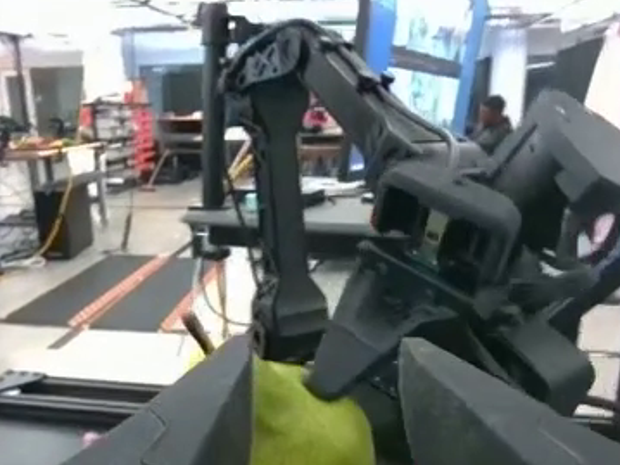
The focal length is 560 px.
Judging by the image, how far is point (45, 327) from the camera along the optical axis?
2837 mm

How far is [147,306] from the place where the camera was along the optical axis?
10.140 feet

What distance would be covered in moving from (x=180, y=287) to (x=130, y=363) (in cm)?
96.8

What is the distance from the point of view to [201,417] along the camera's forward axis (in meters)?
0.07

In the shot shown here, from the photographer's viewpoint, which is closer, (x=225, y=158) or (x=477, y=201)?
(x=477, y=201)

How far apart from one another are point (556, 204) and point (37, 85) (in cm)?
516.9

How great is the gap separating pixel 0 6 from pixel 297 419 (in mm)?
5261

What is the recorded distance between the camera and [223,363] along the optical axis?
89 millimetres

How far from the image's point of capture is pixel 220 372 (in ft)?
0.28

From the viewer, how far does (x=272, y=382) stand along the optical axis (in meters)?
0.22

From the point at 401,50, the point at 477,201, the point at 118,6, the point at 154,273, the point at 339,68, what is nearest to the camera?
the point at 477,201

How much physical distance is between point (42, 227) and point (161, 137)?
5.146 ft

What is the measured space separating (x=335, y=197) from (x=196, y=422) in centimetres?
114.9

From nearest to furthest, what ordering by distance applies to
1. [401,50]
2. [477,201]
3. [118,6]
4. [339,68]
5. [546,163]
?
[477,201] < [546,163] < [339,68] < [401,50] < [118,6]

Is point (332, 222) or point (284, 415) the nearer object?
point (284, 415)

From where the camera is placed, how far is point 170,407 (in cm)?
7.2

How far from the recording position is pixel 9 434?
0.59 meters

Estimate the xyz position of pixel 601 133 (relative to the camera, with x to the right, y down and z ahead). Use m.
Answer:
(0.151, -0.051, 0.301)

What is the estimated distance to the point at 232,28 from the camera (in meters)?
1.04

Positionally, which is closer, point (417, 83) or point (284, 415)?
point (284, 415)

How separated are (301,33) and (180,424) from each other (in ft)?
1.48

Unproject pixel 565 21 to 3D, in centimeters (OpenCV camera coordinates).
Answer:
(195.2, -161.4, 448.2)

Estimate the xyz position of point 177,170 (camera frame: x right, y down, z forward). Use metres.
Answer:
(-1.304, -0.603, 5.424)
